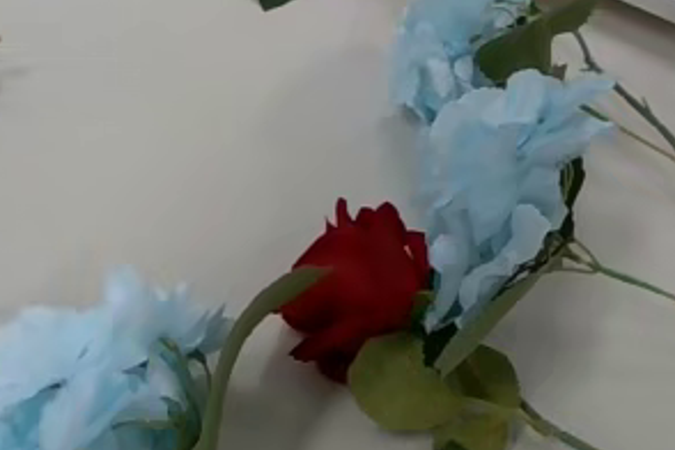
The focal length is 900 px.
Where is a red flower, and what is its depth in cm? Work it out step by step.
Pixel: (375, 274)
Opposite edges: (305, 361), (403, 222)
Span in pixels = √((403 − 305)² + (361 − 222)²) = 170 px
Physical span ≈ 8.1 cm
Depth = focal length × physical span / span in pixels = 900 × 8.1 / 170 = 42.9 cm
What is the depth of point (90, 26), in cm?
56.5
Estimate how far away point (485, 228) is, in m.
0.432
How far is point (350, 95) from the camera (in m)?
0.589
